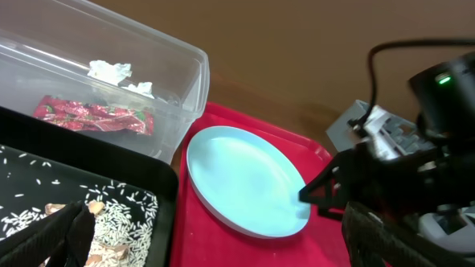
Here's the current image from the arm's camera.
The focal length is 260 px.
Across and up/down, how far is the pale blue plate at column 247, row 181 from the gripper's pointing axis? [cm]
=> To center the pale blue plate at column 247, row 181 on the tool axis, the gripper moves 4.1 centimetres right and 16.3 centimetres down.
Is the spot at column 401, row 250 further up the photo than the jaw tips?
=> No.
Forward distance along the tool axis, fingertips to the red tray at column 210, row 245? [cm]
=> About 11.5 centimetres.
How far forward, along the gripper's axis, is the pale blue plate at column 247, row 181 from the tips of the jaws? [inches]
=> That'd be 8.8 inches.
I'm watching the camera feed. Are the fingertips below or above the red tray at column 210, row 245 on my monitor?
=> In the picture, the fingertips are above the red tray at column 210, row 245.
